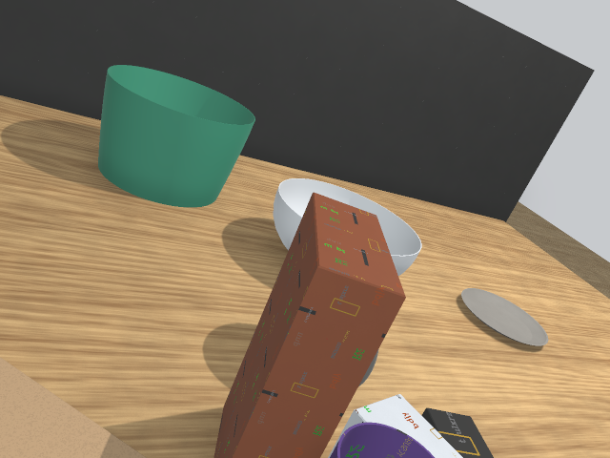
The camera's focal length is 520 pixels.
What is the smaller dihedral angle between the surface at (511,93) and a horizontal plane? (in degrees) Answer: 90°.
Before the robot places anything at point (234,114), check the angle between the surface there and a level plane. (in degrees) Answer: 85°.
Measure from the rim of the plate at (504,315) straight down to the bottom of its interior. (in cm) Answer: 0.9 cm.
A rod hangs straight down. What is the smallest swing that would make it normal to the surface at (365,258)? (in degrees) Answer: 0°.
